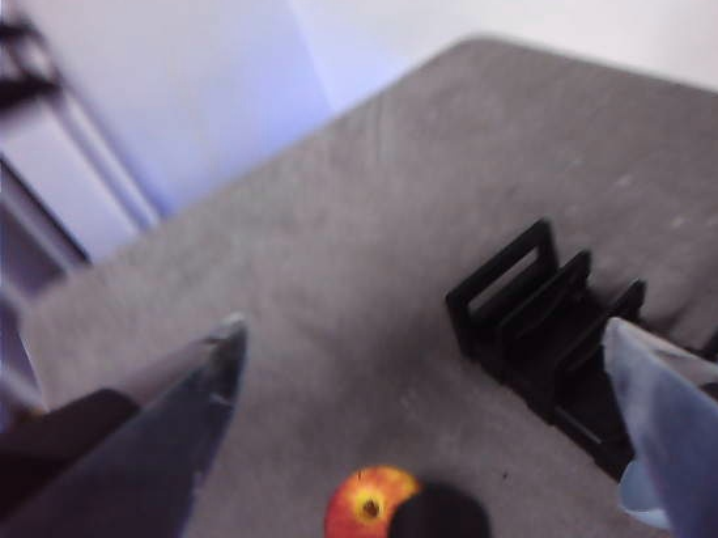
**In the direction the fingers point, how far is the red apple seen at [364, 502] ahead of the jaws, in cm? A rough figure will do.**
18 cm

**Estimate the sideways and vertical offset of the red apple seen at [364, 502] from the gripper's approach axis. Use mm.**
41 mm to the left / 236 mm down

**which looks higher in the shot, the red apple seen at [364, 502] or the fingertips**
the fingertips

